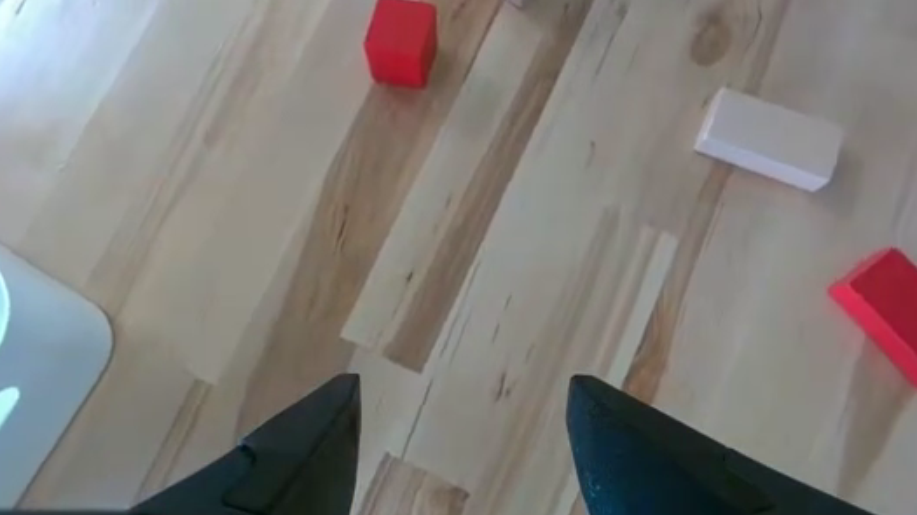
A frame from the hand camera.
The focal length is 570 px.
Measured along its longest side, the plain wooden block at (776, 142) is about 0.062 m.
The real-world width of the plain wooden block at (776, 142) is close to 0.033 m.
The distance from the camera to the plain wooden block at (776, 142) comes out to 0.267 m.
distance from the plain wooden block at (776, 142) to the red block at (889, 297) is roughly 0.086 m
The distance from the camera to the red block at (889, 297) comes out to 0.250 m.
